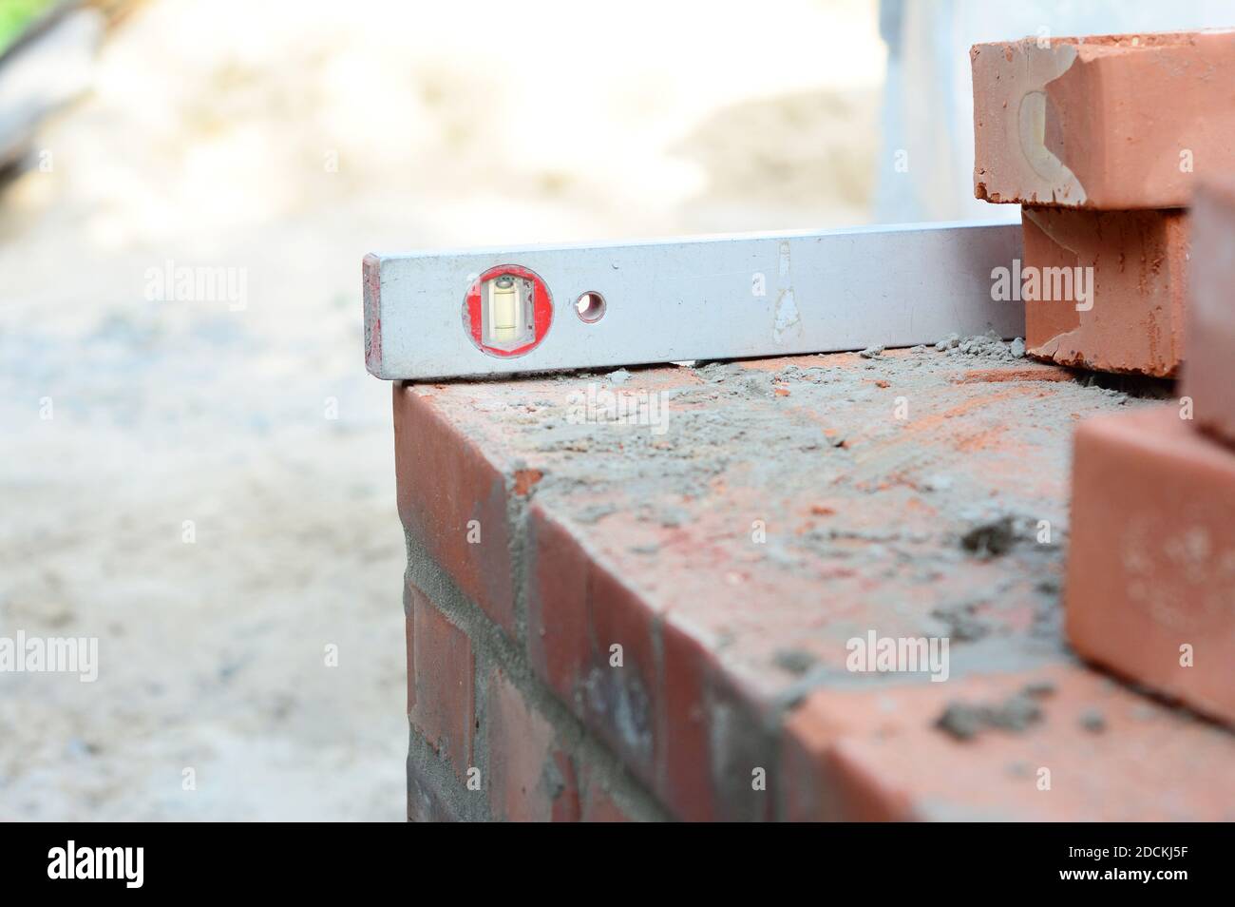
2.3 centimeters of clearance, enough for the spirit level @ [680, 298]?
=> No
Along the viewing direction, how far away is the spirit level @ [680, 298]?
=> Maybe 0.998 meters.
